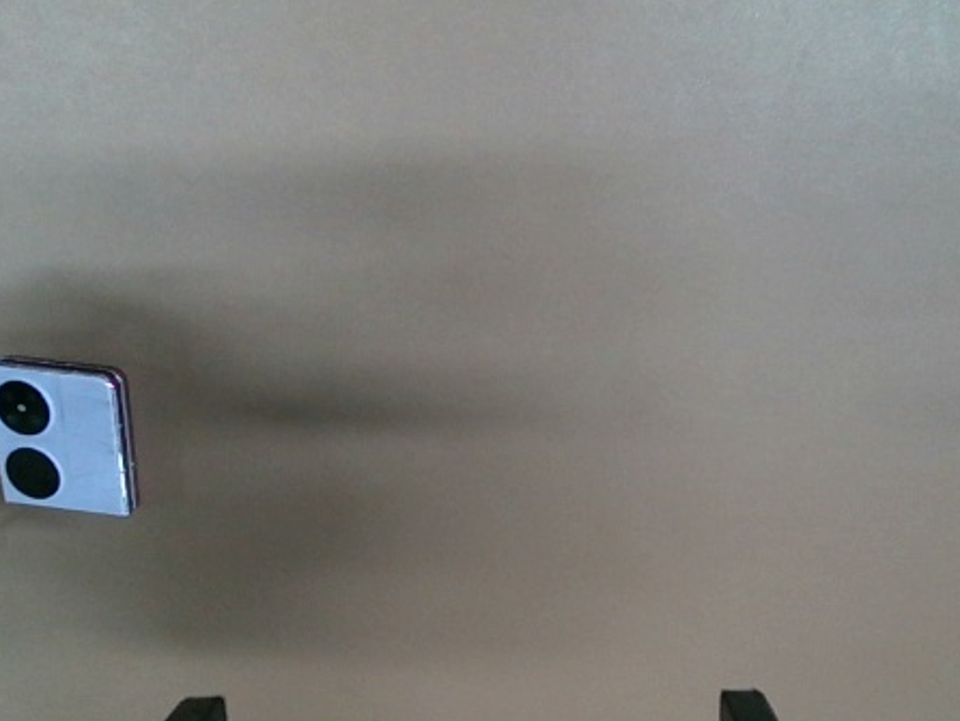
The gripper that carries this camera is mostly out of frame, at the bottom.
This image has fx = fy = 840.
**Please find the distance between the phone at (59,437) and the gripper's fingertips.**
0.384 m

